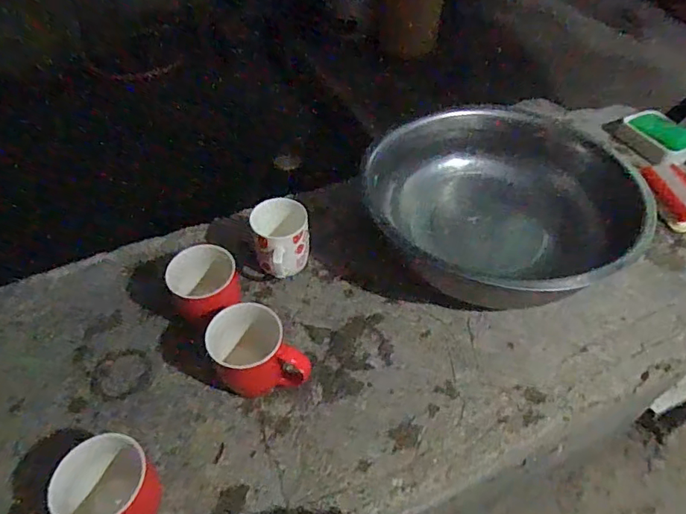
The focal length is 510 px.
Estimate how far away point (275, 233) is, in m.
0.632
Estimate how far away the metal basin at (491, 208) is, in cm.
73.2
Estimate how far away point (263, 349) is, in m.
0.522
